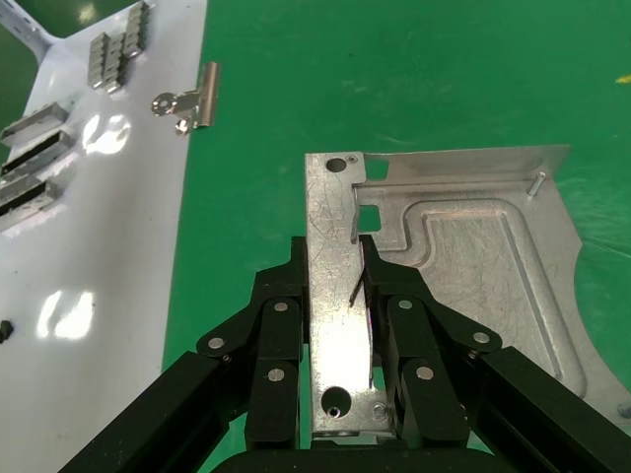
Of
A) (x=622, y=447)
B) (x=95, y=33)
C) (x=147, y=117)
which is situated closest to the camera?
(x=622, y=447)

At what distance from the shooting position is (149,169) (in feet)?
1.741

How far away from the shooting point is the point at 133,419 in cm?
8.5

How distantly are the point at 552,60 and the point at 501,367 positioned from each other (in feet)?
0.798

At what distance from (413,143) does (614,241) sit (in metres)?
0.123

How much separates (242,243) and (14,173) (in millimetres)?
526

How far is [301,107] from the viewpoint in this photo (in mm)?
327

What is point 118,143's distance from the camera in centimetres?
57.8

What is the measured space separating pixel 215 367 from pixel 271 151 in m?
0.239

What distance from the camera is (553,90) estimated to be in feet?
0.852

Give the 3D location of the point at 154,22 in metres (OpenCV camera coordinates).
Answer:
(-0.259, -0.344, 0.680)

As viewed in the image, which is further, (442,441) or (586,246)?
(586,246)

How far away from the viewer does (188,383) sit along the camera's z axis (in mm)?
94

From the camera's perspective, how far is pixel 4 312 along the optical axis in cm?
52.1

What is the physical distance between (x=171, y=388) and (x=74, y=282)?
18.78 inches

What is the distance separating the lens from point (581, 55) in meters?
0.264

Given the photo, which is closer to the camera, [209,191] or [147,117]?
[209,191]

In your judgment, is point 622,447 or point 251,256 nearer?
point 622,447

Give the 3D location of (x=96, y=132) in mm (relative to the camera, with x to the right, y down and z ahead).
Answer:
(-317, -150, 610)

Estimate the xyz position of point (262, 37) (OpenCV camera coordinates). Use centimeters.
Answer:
(-4.7, -17.6, 37.9)

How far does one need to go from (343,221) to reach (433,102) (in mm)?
165

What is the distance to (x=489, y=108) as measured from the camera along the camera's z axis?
269 mm

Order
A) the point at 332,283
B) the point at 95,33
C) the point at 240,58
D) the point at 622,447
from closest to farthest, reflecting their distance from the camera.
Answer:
the point at 622,447 → the point at 332,283 → the point at 240,58 → the point at 95,33
